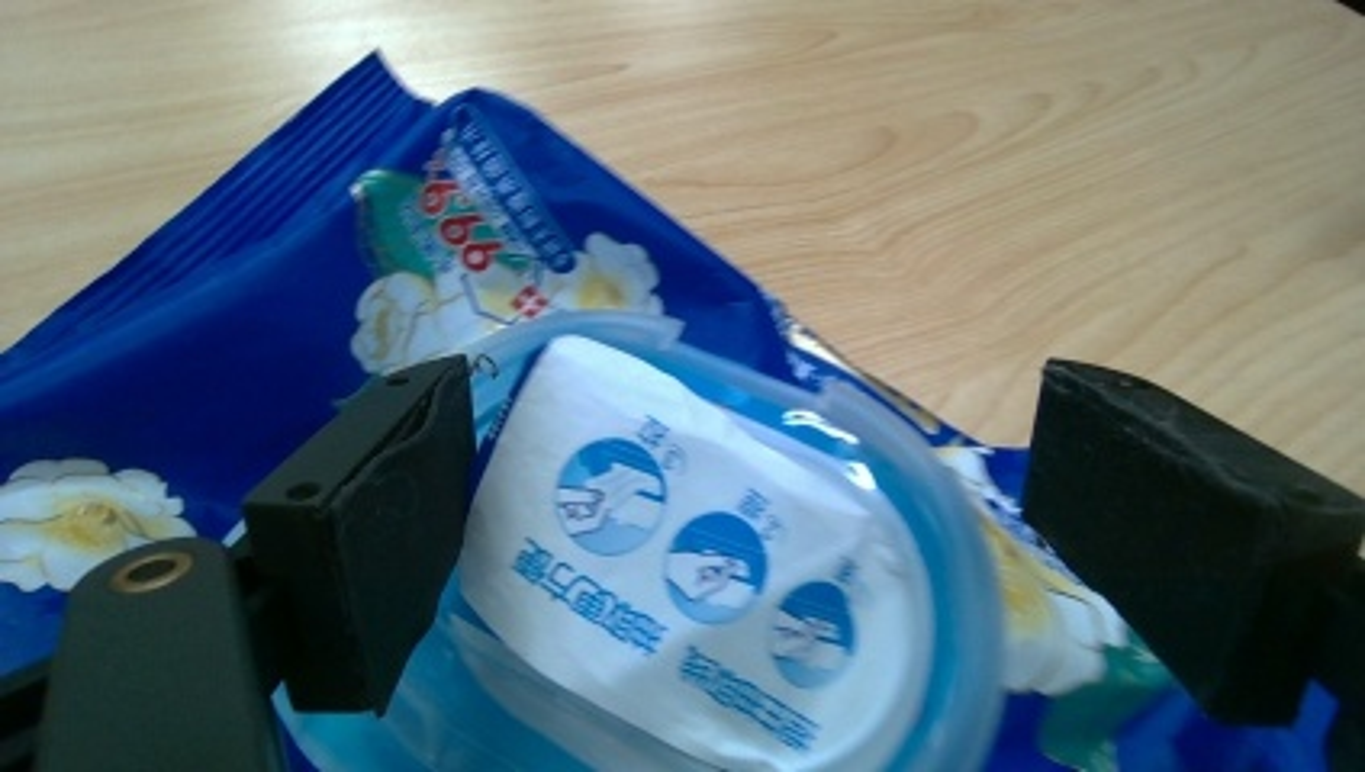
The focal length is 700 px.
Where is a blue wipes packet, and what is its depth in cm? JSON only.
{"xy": [420, 229], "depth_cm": 10.7}
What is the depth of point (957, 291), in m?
0.200
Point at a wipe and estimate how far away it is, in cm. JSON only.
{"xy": [690, 570], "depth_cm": 9.0}
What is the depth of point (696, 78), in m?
0.241
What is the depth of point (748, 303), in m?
0.124
